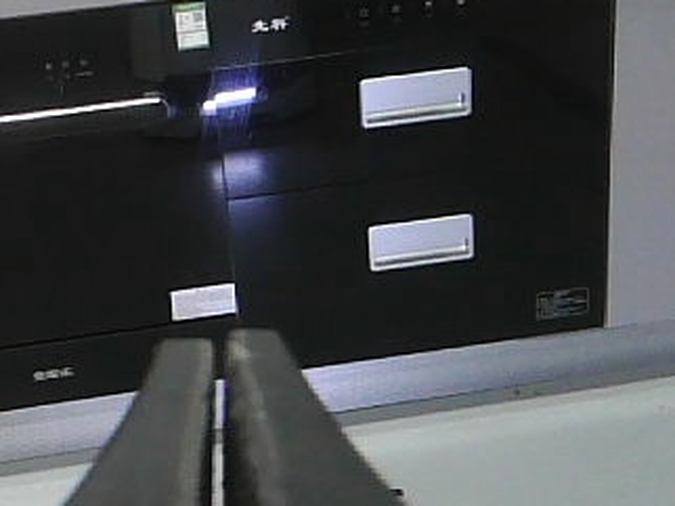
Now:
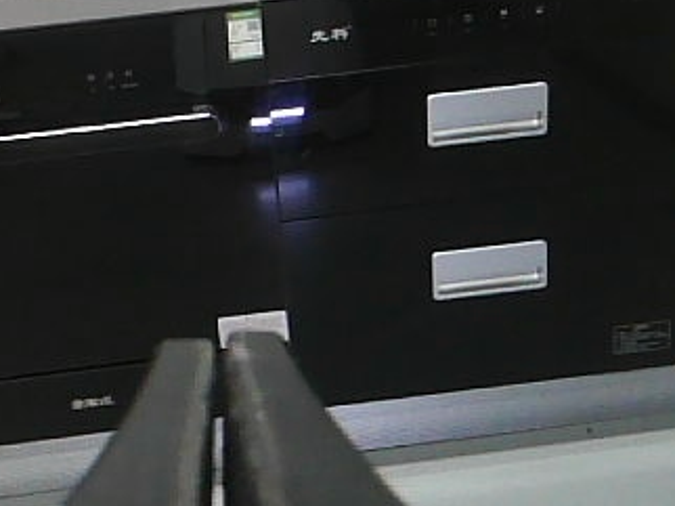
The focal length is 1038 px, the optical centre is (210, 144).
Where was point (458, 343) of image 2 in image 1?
[395, 312]
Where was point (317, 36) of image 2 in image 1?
[258, 26]
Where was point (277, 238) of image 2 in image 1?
[225, 215]
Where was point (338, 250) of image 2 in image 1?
[282, 227]
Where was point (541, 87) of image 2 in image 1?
[464, 71]
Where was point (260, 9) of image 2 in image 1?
[205, 1]
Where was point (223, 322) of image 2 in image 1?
[176, 296]
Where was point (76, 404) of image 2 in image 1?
[38, 376]
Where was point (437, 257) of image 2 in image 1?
[372, 231]
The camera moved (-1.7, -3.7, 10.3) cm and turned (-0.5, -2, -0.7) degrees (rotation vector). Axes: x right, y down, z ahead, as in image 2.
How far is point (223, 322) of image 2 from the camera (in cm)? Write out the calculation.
In image 1: (176, 296)
Lens distortion: small
Corrected for the turn = (176, 296) rotated by (0.5, 2, 0.7) degrees = (210, 286)
Shift in y = 286 − 322 = -36 px
Pixels from centre = 286 − 144 = 142 px
Depth = (focal length × move down − pixels from centre × move ahead) ÷ shift = (1038 × (-3.7) − 142 × 10.3) ÷ (-36) = (-3840.6 − 1462.6) ÷ (-36) = -5303.2 ÷ (-36) = 147.3 cm
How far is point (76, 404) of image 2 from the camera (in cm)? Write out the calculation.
In image 1: (38, 376)
Lens distortion: small
Corrected for the turn = (38, 376) rotated by (0.5, 2, 0.7) degrees = (73, 363)
Shift in y = 363 − 404 = -41 px
Pixels from centre = 363 − 144 = 219 px
Depth = (focal length × move down − pixels from centre × move ahead) ÷ shift = (1038 × (-3.7) − 219 × 10.3) ÷ (-41) = (-3840.6 − 2255.7) ÷ (-41) = -6096.3 ÷ (-41) = 148.7 cm
